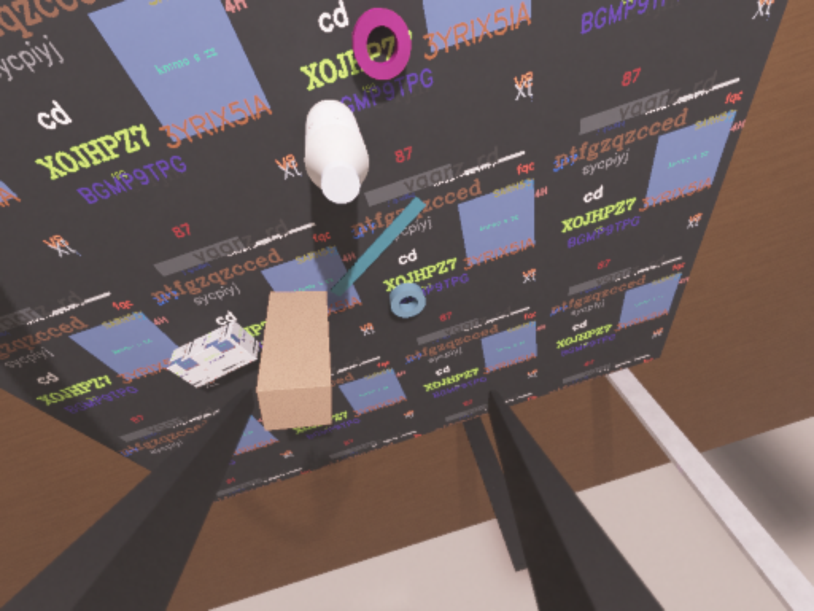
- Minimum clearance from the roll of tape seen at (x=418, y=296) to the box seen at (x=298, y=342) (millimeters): 100
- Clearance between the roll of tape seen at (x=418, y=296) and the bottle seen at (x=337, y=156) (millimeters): 219
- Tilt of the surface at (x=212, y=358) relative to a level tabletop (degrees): 1
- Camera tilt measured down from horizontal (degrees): 48
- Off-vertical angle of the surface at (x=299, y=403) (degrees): 90
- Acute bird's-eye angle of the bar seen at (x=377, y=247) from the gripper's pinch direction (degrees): 48
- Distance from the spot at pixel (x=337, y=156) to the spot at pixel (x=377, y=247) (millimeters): 230
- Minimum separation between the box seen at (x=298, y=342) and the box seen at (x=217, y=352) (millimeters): 36
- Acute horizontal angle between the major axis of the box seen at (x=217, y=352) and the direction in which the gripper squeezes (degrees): 25
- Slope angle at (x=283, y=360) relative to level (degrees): 90
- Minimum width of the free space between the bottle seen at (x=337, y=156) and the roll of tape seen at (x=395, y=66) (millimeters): 40
